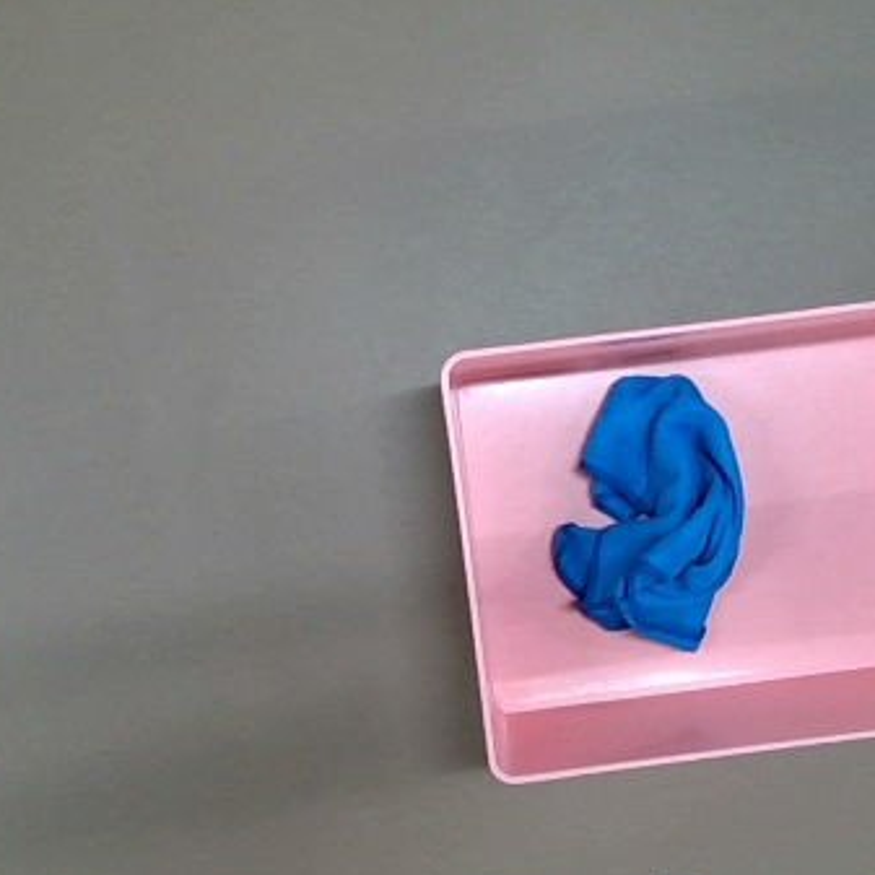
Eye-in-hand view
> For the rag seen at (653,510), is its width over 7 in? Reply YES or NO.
NO
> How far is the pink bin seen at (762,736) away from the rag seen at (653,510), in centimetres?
My estimate is 14.7 cm.
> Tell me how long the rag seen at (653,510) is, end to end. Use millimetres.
About 156 mm.
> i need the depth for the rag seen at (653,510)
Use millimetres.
About 615 mm.
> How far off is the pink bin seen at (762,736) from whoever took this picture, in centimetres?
It's roughly 57.8 cm from the lens.
